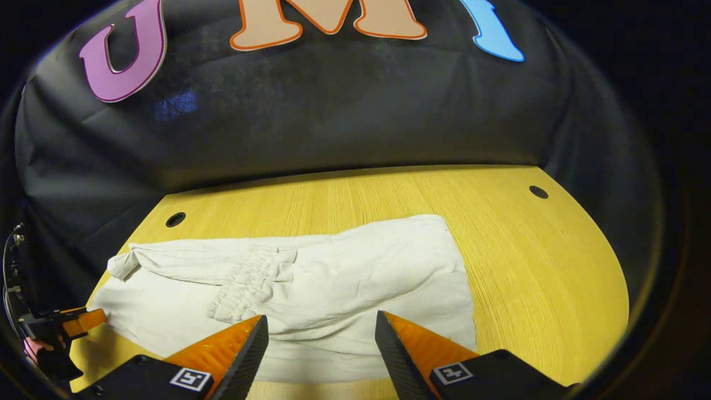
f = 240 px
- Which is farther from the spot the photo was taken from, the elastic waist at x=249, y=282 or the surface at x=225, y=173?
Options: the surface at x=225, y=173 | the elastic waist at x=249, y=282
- the surface at x=225, y=173
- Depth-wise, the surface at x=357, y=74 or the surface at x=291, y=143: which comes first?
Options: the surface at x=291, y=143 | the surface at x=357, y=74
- the surface at x=357, y=74
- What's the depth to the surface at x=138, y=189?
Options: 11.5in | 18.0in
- 18.0in
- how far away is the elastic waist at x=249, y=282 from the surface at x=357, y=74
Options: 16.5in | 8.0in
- 16.5in
